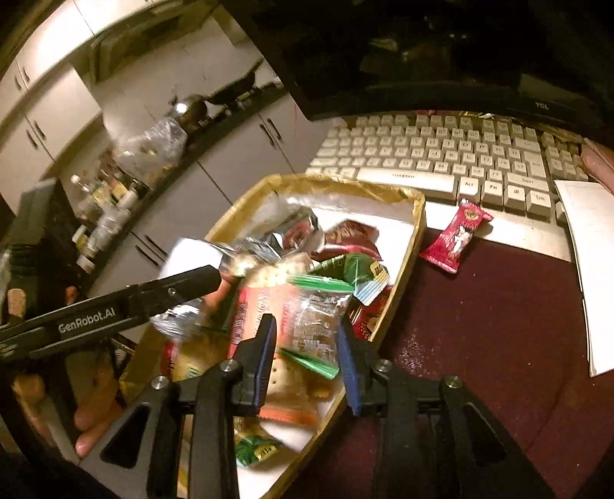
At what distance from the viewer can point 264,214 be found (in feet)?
0.904

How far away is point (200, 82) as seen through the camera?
105.5cm

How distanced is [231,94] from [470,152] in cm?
127.9

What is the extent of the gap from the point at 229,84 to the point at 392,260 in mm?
1283

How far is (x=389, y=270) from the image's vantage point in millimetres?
180

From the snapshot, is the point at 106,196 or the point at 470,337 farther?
the point at 106,196

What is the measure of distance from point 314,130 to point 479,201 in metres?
1.229

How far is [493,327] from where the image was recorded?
117mm

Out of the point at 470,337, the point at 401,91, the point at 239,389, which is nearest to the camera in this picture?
the point at 239,389

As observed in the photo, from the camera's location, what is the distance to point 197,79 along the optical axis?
103.2 cm

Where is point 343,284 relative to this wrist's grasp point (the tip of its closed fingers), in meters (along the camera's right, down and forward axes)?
(0.020, -0.023, 0.001)

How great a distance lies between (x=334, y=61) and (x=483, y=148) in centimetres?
21.0

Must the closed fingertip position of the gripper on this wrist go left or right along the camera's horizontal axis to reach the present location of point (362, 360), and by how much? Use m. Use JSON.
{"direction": "right", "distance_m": 0.021}

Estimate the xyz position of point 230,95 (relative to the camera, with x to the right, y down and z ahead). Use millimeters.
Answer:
(-404, -893, 1010)

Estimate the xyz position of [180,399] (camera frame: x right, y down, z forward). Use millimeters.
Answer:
(-43, 47, 63)

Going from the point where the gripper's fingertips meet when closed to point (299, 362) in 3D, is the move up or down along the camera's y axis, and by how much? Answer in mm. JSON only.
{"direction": "down", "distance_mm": 20}

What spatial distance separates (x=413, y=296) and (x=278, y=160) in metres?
1.085

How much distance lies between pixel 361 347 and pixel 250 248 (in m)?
0.135

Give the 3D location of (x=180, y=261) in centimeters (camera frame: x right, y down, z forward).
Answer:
(-9.8, 0.1, 16.9)

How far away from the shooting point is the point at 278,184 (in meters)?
0.261

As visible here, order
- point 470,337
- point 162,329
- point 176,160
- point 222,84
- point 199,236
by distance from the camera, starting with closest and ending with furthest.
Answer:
point 470,337 → point 162,329 → point 176,160 → point 199,236 → point 222,84

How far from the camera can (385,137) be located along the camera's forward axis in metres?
0.243

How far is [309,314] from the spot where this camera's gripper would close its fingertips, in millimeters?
7

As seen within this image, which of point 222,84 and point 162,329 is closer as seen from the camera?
point 162,329

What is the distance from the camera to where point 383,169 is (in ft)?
0.731

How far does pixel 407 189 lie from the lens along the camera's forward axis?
17.8 centimetres

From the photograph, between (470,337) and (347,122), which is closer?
(470,337)
